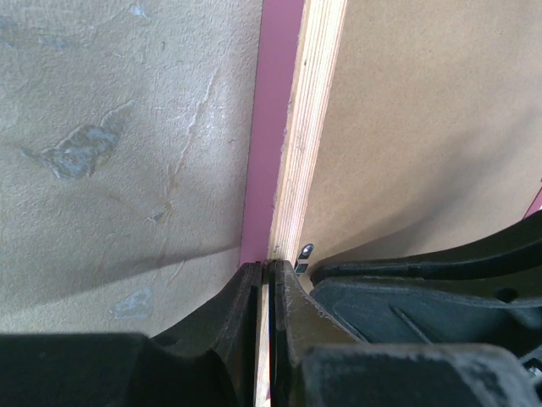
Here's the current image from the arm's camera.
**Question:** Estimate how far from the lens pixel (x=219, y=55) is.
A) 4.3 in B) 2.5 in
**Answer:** A

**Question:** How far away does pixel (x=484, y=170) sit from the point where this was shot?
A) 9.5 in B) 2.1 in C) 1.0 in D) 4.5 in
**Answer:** A

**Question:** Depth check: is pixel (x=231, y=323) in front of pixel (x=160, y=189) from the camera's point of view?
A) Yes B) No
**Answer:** A

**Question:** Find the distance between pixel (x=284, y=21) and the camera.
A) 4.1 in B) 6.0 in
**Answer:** A

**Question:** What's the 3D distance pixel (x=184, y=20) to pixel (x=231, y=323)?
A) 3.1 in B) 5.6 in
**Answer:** A

